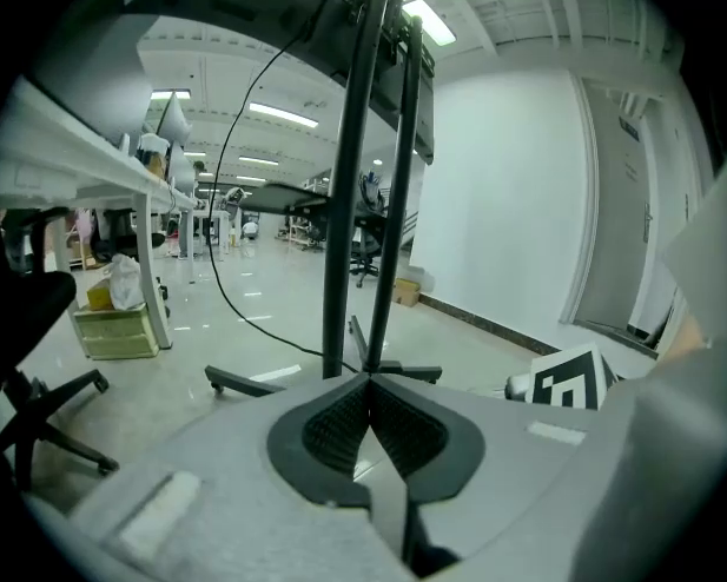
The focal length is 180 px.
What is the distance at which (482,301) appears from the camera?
1279 mm

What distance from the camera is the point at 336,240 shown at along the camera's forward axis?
0.32m

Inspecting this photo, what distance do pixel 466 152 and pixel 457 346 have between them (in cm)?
159.0

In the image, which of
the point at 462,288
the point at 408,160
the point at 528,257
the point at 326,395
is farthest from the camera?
the point at 462,288

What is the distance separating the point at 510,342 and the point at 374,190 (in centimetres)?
143.8

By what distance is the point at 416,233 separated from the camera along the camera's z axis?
1.69 m

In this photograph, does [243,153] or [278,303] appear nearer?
[278,303]

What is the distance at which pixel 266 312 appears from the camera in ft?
3.62

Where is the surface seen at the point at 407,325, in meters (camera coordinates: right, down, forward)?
(0.305, 0.245, 1.216)

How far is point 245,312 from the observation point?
1050 mm

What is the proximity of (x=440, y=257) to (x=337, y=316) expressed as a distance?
1436mm

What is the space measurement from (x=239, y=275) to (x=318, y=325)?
1.37 metres

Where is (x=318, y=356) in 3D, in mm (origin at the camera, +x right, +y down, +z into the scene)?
(-210, 307, 794)

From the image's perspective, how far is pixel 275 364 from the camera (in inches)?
27.06

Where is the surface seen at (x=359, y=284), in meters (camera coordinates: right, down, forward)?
(-0.038, -0.071, 1.932)

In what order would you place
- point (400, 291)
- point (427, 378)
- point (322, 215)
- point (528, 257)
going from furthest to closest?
point (400, 291), point (528, 257), point (427, 378), point (322, 215)

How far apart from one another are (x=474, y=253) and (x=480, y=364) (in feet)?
2.88

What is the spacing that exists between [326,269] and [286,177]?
20.620 ft

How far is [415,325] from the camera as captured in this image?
123.4 cm

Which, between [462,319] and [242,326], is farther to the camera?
[462,319]

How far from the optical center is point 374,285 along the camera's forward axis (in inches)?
80.89

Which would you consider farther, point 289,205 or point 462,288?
point 462,288

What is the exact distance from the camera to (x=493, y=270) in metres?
1.19
